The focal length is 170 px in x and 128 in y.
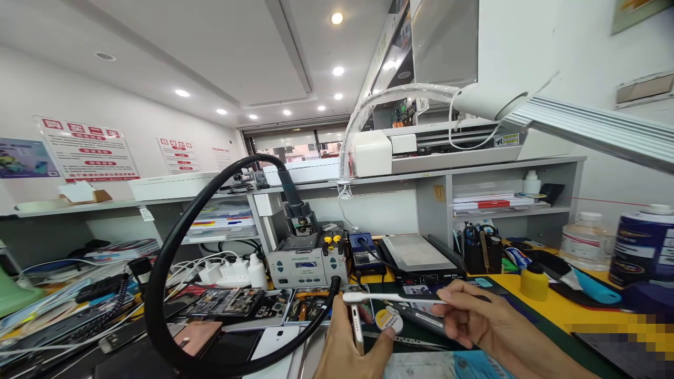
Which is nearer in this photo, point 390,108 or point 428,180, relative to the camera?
point 428,180

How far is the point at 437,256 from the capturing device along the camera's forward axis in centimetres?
44.8

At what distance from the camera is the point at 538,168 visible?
1.639 feet

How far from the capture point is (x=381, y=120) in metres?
2.025

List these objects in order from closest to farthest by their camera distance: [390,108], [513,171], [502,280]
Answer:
1. [502,280]
2. [513,171]
3. [390,108]

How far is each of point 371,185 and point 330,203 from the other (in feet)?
0.657

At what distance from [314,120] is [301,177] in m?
4.034

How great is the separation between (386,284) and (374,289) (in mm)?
34

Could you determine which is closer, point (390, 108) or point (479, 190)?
point (479, 190)

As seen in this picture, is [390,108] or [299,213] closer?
[299,213]

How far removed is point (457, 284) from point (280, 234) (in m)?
0.513

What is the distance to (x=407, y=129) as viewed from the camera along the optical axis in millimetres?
439

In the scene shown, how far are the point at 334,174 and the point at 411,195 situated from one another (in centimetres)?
49.6

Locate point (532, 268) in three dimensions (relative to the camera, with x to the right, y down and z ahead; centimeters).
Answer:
(40.3, 21.3, 34.2)

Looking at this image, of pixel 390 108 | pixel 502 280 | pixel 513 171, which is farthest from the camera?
pixel 390 108

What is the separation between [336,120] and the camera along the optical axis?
409.8 cm

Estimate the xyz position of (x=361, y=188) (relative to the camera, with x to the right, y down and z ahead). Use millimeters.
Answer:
(102, -6, 643)

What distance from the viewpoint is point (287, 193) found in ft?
1.402

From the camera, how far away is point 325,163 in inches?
17.96

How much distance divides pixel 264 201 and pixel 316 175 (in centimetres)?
17.6

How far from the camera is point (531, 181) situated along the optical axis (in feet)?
1.642

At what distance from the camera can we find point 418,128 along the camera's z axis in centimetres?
43.9

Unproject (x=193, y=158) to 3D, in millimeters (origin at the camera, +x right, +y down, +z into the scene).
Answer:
(-2497, -730, 2986)
